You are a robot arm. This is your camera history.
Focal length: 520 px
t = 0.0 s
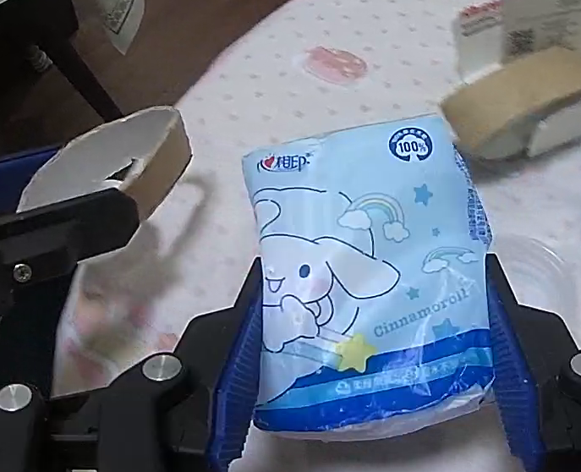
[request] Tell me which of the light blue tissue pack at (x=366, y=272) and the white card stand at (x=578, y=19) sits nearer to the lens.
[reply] the light blue tissue pack
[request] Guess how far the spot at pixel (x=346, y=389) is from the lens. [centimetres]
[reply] 10.2 cm
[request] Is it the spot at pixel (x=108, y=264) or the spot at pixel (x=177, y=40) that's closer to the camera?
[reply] the spot at pixel (x=108, y=264)
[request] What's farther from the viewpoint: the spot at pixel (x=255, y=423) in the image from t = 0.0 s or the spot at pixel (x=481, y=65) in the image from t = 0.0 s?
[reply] the spot at pixel (x=481, y=65) in the image from t = 0.0 s
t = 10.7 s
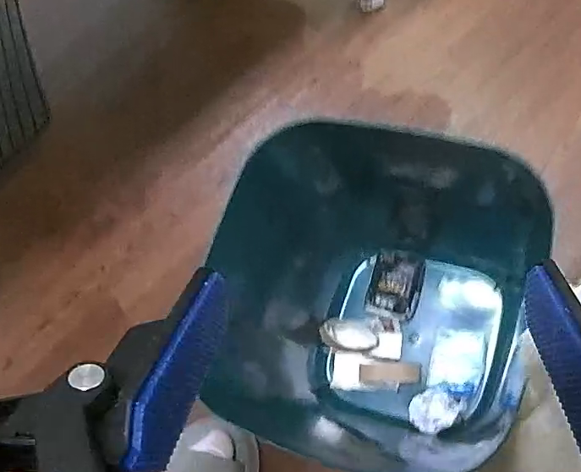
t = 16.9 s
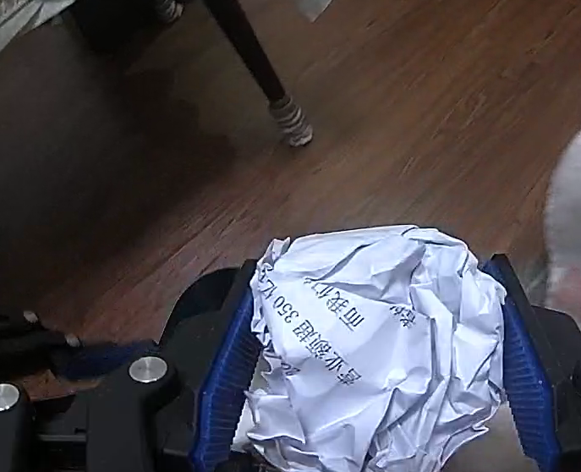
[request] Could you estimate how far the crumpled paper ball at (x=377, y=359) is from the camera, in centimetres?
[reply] 8.8 cm
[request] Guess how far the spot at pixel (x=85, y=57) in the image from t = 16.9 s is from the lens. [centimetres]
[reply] 114.0 cm
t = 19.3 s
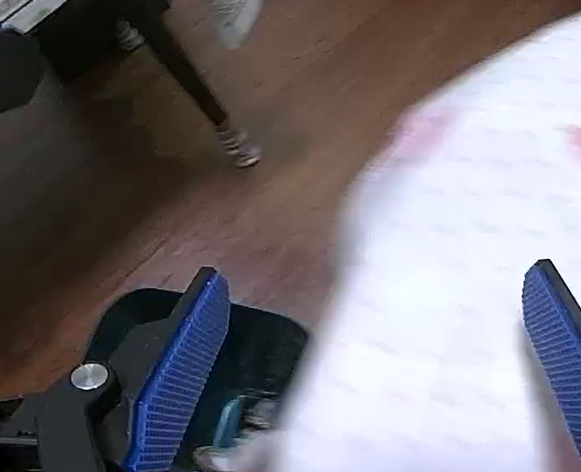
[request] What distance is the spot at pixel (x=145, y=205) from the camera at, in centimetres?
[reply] 90.7 cm
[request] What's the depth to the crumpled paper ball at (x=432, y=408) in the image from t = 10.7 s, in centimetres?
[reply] 50.5 cm
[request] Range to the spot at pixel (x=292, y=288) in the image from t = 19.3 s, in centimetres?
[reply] 75.6 cm
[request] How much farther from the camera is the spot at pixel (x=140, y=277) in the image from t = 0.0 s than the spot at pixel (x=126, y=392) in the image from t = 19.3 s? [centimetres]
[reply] 9.4 cm
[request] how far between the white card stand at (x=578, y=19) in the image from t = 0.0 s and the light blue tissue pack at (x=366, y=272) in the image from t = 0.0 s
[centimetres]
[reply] 13.2 cm
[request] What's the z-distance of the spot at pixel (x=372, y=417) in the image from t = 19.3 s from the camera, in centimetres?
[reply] 13.2 cm
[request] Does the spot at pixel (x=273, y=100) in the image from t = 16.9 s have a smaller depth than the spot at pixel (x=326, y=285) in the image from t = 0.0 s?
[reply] no
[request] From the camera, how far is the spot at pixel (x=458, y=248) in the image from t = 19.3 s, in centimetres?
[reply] 15.0 cm
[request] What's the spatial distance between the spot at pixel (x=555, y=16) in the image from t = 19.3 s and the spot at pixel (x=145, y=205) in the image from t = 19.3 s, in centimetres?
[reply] 89.3 cm
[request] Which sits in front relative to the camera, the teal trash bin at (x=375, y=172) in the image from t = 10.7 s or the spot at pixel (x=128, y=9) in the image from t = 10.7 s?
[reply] the teal trash bin at (x=375, y=172) in the image from t = 10.7 s
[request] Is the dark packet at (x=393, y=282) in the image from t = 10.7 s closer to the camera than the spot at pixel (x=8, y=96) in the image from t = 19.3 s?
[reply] no
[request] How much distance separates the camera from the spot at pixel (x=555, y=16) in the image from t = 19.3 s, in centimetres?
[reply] 89.9 cm
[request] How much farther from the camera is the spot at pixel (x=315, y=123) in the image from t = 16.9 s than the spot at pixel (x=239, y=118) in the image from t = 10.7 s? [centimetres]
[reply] 12.1 cm
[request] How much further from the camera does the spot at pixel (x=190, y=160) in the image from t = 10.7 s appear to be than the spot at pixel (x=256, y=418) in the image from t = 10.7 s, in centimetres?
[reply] 39.9 cm
